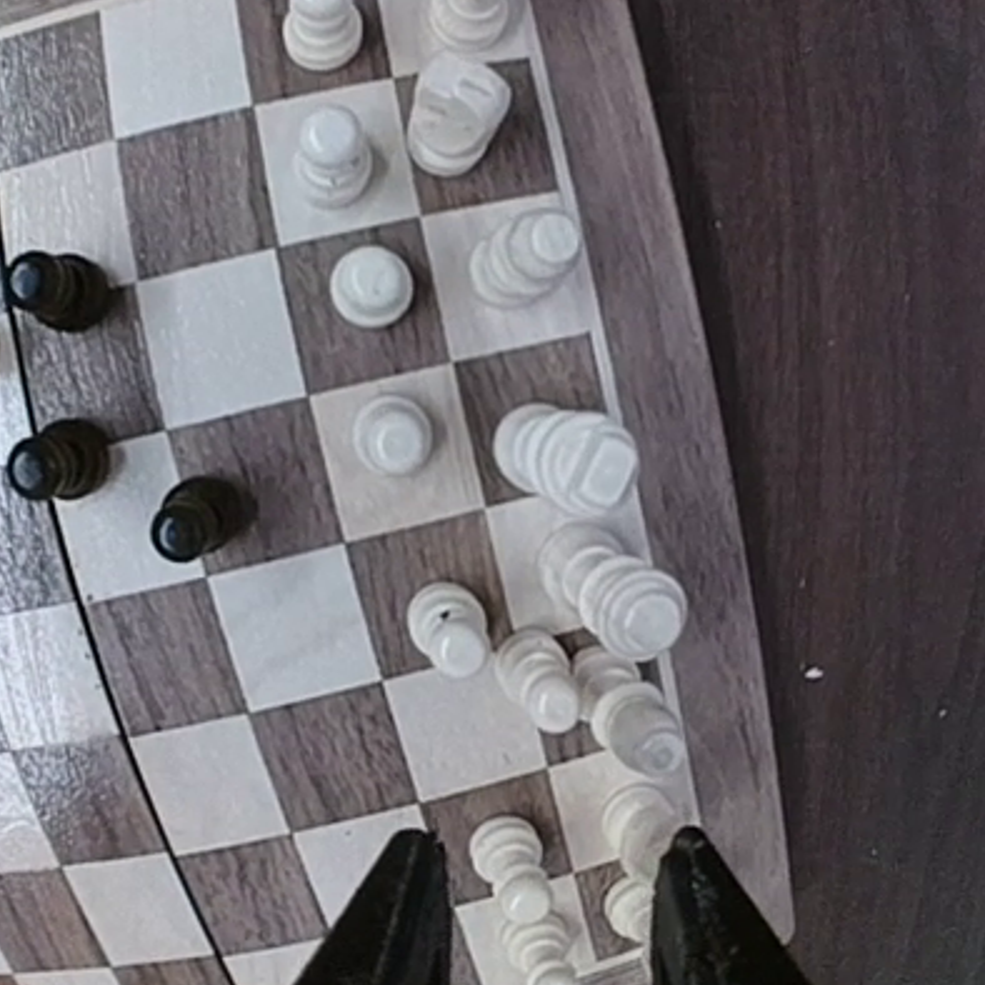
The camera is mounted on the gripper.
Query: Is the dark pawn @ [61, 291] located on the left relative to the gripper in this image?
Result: yes
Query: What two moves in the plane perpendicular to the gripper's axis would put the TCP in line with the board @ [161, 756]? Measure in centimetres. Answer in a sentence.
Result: It's 8.3 centimetres to the left and 4.5 centimetres down in the gripper's frame.
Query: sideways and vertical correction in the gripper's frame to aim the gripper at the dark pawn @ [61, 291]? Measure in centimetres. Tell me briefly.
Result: Go 8.6 centimetres to the left and 5.3 centimetres up.
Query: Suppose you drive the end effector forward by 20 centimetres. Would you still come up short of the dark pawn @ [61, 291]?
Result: no
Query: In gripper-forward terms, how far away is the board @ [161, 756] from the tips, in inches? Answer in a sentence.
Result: The remaining forward travel before the fingers are even with the board @ [161, 756] is 2.1 inches.
